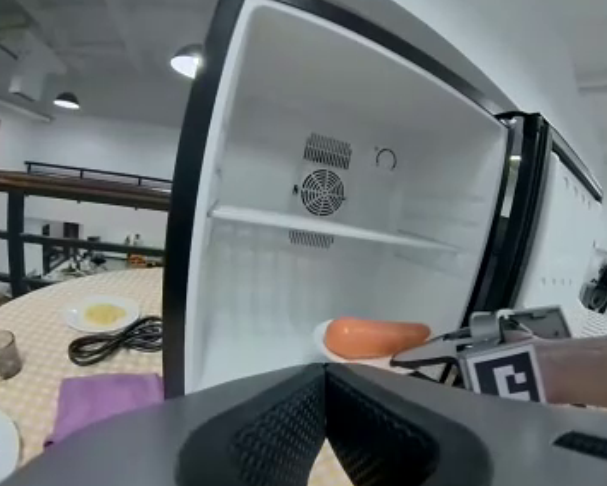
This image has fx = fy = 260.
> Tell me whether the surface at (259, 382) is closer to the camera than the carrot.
Yep
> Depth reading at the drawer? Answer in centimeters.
Not in this picture
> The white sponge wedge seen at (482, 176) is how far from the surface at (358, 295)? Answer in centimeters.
Not in view
